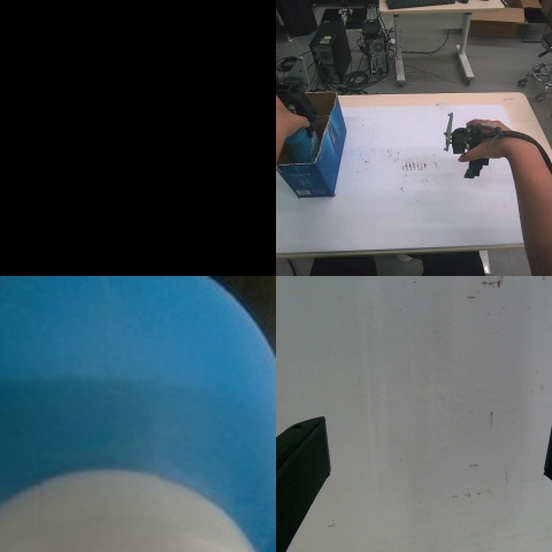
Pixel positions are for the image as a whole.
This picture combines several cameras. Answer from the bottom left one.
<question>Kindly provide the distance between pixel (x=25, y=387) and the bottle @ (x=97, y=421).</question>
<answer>1.1cm</answer>
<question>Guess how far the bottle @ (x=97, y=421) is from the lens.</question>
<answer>7.1cm</answer>
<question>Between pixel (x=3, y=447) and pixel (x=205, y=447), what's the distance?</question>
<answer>2.8cm</answer>
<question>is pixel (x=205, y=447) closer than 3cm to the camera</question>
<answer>nope</answer>
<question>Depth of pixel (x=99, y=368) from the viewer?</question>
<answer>7.2cm</answer>
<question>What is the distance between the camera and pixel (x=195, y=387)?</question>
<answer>7.7cm</answer>
